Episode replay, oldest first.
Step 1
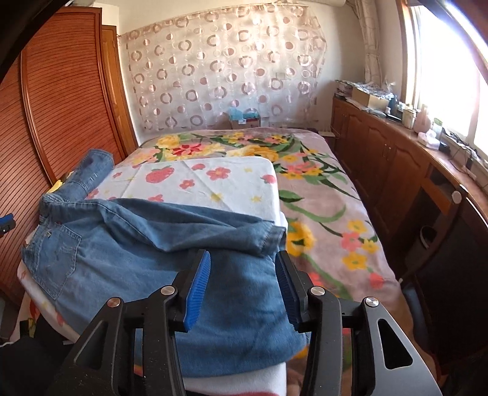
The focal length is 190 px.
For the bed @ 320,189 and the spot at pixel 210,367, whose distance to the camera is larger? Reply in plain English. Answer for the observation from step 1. Measured from the camera, the farther of the bed @ 320,189 and the spot at pixel 210,367 is the bed @ 320,189.
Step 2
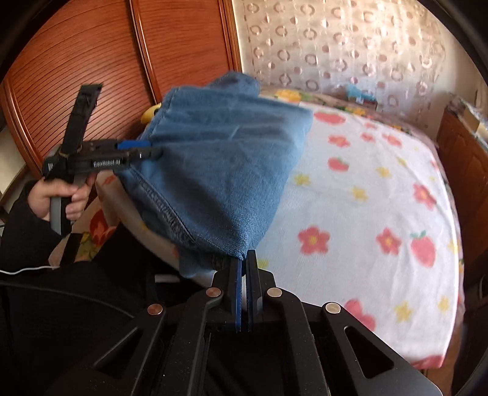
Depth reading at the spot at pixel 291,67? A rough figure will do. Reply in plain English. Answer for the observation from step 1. The depth at the spot at pixel 291,67 is 1.51 m.
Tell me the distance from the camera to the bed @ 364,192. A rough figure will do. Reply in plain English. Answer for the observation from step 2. The bed @ 364,192 has a depth from the camera of 0.21 m.
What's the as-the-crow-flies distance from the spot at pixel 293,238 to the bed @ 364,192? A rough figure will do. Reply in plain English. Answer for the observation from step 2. In the real scene, the spot at pixel 293,238 and the bed @ 364,192 are separated by 0.12 m, point to point.
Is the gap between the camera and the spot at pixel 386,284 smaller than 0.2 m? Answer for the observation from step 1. no
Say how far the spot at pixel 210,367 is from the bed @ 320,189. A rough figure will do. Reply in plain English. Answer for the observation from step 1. In the real scene, the spot at pixel 210,367 and the bed @ 320,189 are separated by 0.79 m, point to point.
